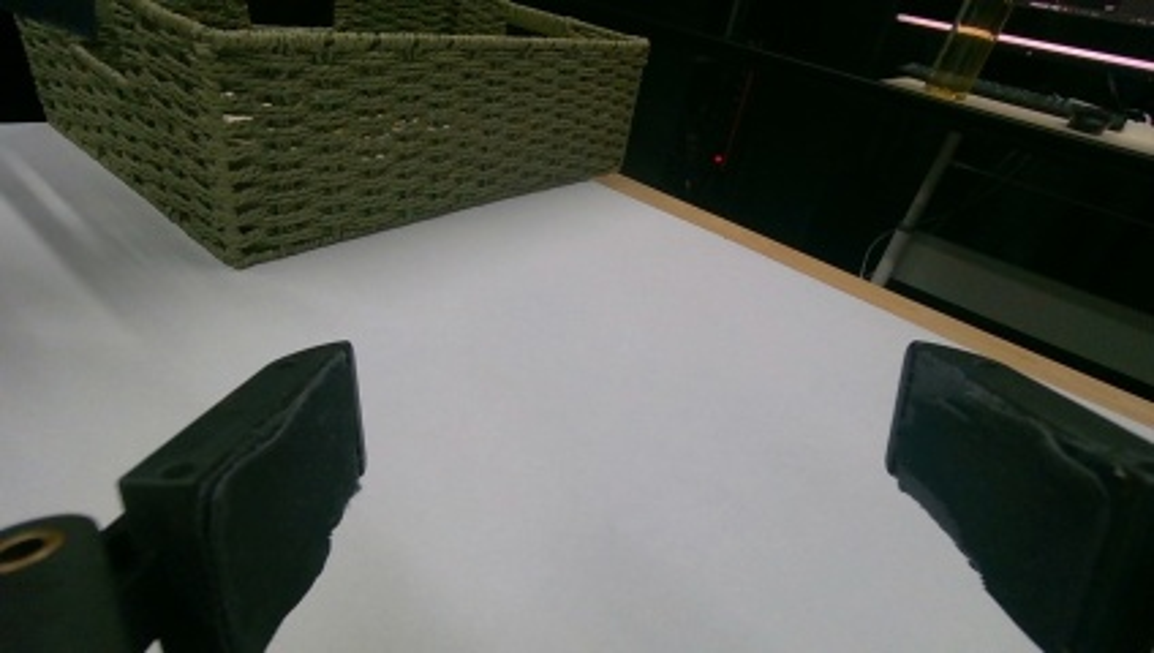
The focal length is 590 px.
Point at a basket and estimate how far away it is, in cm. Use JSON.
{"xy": [338, 123], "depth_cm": 32.7}
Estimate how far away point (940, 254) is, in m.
1.58
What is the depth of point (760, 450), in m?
0.28
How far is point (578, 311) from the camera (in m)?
0.35
